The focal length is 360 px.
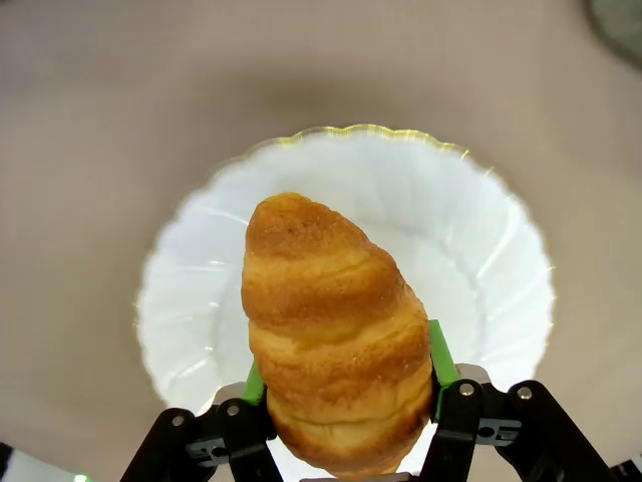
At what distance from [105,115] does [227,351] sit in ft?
0.435

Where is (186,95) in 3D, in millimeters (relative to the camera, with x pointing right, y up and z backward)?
(-58, 65, -141)

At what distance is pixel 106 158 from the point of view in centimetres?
14.9

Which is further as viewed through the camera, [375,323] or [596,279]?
[596,279]

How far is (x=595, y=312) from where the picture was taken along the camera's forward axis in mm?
196

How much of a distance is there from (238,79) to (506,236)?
140 mm

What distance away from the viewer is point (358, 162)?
0.143m

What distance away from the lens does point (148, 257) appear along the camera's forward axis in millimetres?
169

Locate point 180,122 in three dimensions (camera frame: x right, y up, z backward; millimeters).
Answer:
(-62, 55, -146)

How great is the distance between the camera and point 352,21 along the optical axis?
13.2 centimetres

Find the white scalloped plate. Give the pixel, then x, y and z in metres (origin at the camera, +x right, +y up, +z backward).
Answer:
[492,252], at (0.082, -0.003, -0.162)

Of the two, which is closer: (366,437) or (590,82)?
(366,437)

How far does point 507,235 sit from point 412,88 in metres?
0.081

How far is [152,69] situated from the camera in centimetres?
13.6

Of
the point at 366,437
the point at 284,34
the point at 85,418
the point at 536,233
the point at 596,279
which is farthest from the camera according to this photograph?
the point at 85,418

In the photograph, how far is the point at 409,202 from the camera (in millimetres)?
152

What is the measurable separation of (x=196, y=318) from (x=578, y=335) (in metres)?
0.243

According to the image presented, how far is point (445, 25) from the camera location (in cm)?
13.2

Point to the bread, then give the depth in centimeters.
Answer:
(331,331), 9.3 centimeters
